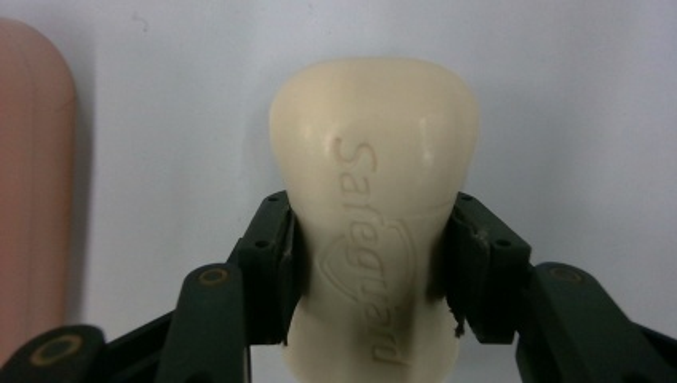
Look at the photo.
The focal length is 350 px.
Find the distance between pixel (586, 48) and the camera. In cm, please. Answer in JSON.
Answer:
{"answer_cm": 10.0}
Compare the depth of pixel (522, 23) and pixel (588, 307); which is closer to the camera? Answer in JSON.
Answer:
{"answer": "pixel (588, 307)"}
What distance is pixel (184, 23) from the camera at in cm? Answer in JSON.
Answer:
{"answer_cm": 10.2}
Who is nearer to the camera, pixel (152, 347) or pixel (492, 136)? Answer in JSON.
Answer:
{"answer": "pixel (152, 347)"}
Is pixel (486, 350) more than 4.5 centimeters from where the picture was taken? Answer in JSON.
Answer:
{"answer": true}
